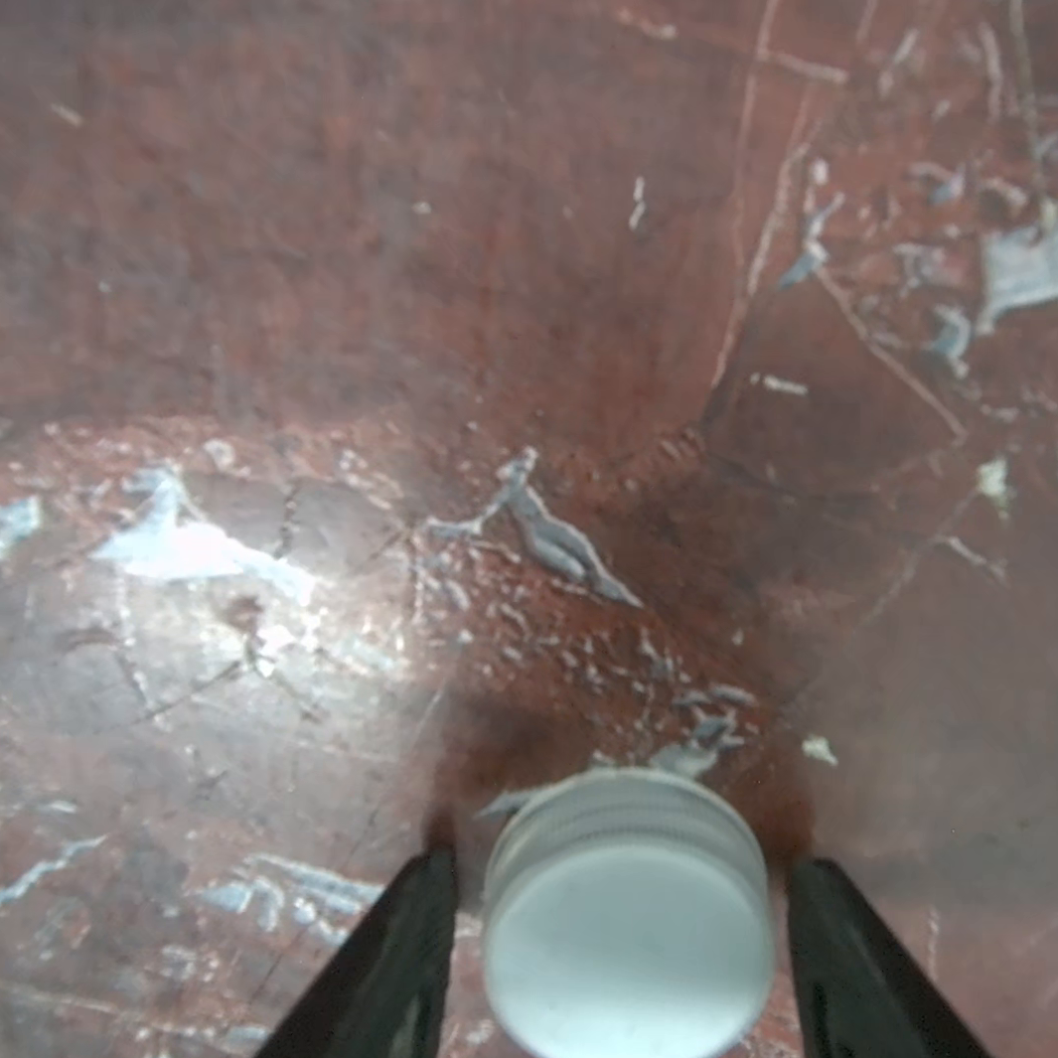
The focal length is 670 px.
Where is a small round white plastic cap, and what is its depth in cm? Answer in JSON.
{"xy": [629, 913], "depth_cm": 8.4}
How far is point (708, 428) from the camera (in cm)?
7.9
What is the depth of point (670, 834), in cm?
8.5
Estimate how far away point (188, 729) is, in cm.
9.0
